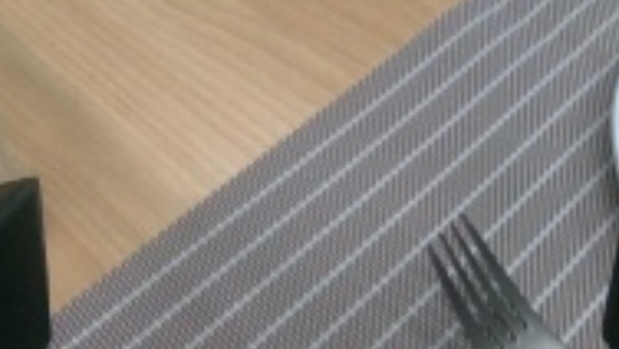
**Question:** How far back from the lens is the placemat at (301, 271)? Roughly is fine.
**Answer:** Around 230 millimeters

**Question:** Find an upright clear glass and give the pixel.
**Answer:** I don't see the upright clear glass anywhere in the frame.

